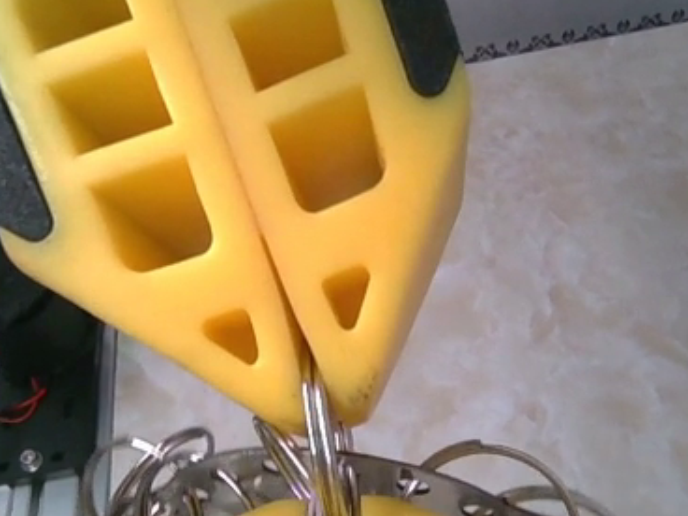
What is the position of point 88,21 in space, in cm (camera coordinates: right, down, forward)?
(-2.8, -2.6, 8.1)

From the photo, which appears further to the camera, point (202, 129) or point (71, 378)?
point (71, 378)

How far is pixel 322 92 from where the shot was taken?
0.074m

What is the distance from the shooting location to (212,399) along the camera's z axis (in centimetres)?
47.7

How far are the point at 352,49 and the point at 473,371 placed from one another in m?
0.417

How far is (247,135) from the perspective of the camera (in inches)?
2.93

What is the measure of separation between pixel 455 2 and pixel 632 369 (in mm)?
426

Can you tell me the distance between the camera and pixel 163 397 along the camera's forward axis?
0.483 meters

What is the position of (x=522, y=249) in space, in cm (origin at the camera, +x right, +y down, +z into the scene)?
(12.9, -0.6, 53.7)

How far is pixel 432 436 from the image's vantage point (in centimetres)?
44.5

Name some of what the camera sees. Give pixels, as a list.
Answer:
- perforated metal band [475, 496]

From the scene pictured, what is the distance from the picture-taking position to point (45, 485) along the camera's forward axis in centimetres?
45.0

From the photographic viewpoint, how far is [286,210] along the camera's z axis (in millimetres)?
75

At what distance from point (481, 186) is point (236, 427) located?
0.886ft

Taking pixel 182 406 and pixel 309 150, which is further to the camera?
pixel 182 406

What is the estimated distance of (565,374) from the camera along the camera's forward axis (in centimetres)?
46.4

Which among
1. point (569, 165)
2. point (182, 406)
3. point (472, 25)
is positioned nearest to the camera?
point (182, 406)

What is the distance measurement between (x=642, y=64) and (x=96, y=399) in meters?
0.544
